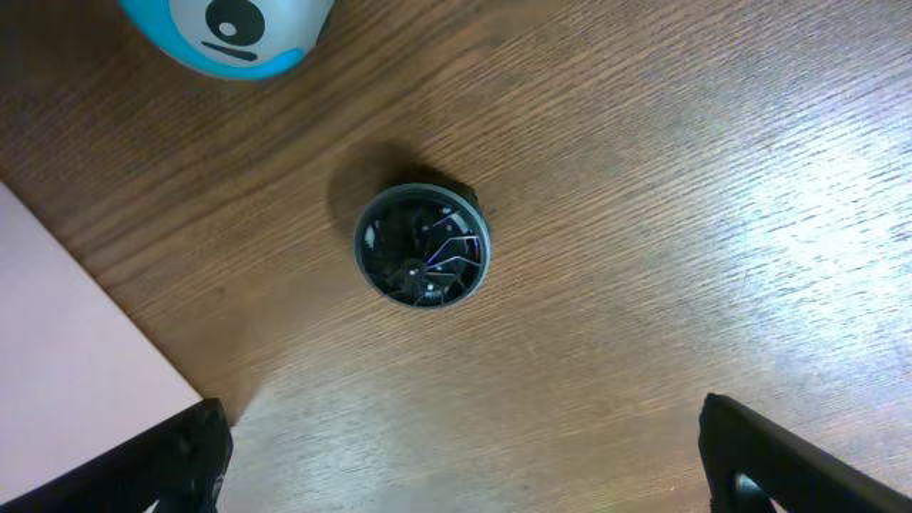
For an arm entering from the right edge of the camera's view, which of the blue toy located at (242, 40) or the black round disc toy located at (422, 235) is first in line?
(A) the blue toy (B) the black round disc toy

(B)

Measuring sideways from the blue toy located at (242, 40), which edge of the frame, left or right, could a ruler reach only in the longest distance?
(A) left (B) right

(B)

